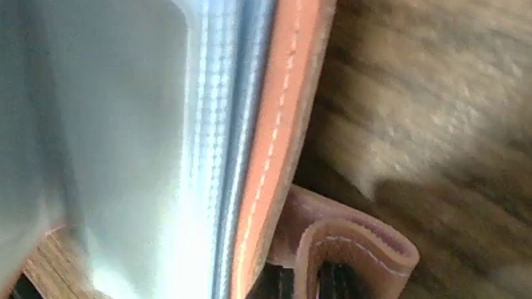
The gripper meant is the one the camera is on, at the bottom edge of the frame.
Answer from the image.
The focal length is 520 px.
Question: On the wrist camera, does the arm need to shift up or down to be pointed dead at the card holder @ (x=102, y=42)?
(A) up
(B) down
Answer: A

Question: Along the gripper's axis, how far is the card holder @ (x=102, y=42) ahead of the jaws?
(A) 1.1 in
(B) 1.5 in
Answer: A

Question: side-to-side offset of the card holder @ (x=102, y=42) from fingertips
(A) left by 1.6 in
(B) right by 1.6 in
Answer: A

